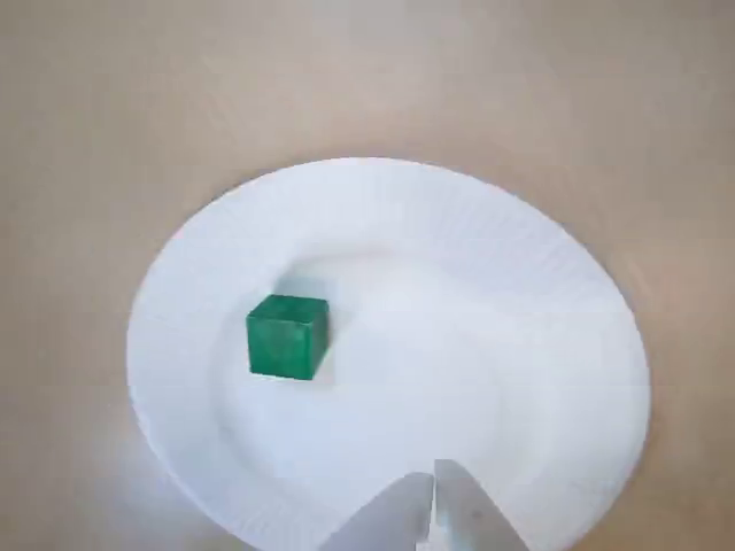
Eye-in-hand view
Q1. distance from camera to the green cube @ x=287, y=335?
A1. Roughly 122 mm from the viewpoint.

Q2. What is the Euclidean distance between the green cube @ x=287, y=335 and the white dish @ x=505, y=299?
A2. Best guess: 73 mm.

Q3. Judge whether the white dish @ x=505, y=299 lies more than 200 mm away from the camera. Yes or no?
A3. No

Q4. How far does the camera sit from pixel x=227, y=519?
A4. That's 187 mm.

Q5. Pixel x=111, y=186 to pixel x=402, y=344, how far?
A5. 116 mm

Q6. Is pixel x=41, y=495 more than 300 mm from where the picture was taken? Yes or no?
A6. No

Q7. Give me the depth of pixel x=111, y=186.
A7. Depth: 137 mm.

